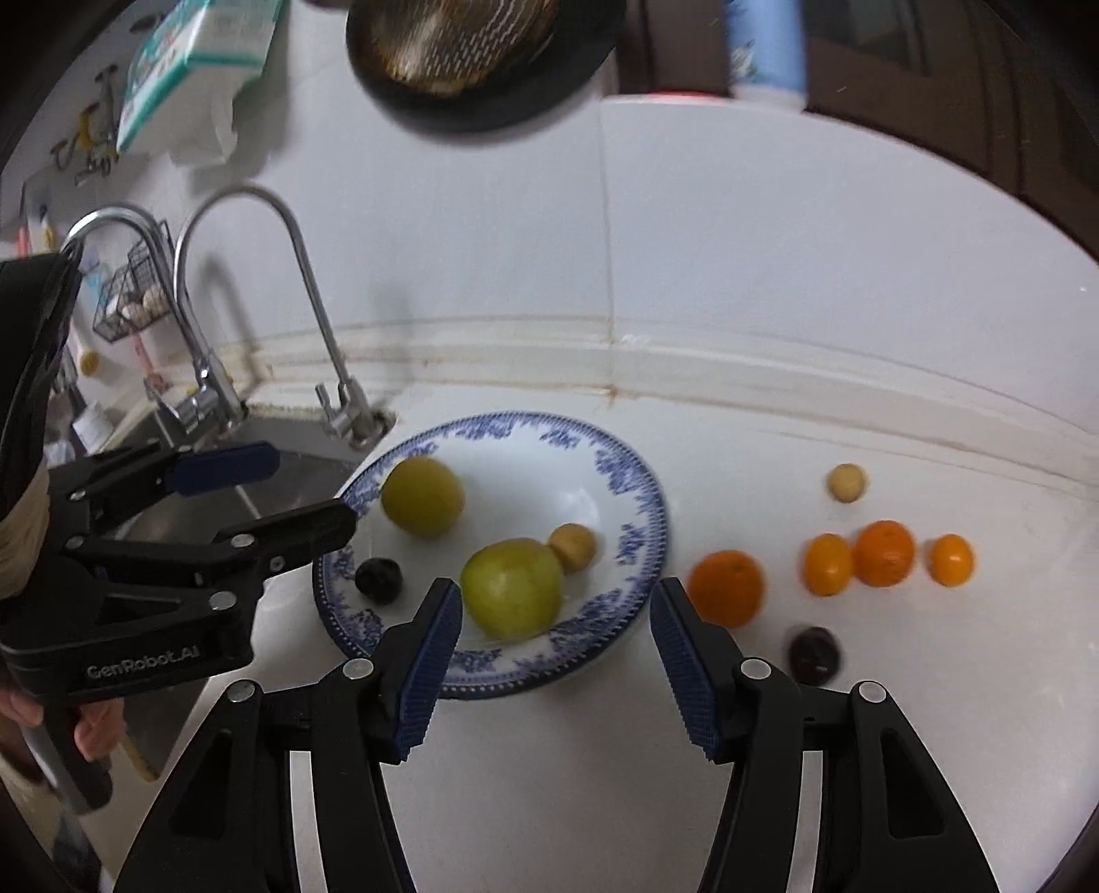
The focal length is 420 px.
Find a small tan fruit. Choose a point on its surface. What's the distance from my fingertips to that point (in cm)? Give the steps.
Where the fingertips would meet: at (559, 588), depth ≈ 12.9 cm
Small tan fruit: at (574, 547), depth ≈ 21.3 cm
Forward = object depth - fingertip depth = 21.3 - 12.9 = 8.4 cm
Right of the fingertips ≈ 0.8 cm
Down from the fingertips ≈ 0.2 cm
Straight-line distance = sqrt(forward^2 + right^2 + down^2) = sqrt(8.4^2 + 0.8^2 + 0.2^2) = 8.4 cm
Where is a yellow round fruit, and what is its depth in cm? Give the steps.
Location: (423, 496)
Edge pixels: (387, 476), (459, 517)
Size in pixels = sqrt((459 - 387)^2 + (517 - 476)^2) = 83 px
True size ≈ 4.8 cm
Depth = focal length * true size / size in pixels = 420 * 4.8 / 83 = 24.3 cm
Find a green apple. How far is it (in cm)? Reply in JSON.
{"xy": [512, 588], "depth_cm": 17.4}
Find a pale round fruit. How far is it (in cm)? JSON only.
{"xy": [847, 483], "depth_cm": 23.0}
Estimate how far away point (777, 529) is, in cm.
23.4
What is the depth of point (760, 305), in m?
0.281
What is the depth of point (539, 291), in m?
0.330
